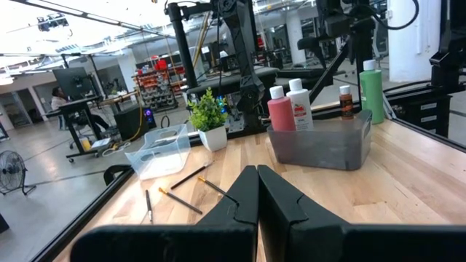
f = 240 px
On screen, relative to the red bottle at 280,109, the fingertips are lower.
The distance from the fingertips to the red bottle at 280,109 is 16.1 inches.
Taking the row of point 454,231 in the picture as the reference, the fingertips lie above it.
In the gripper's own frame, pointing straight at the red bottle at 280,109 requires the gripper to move down.
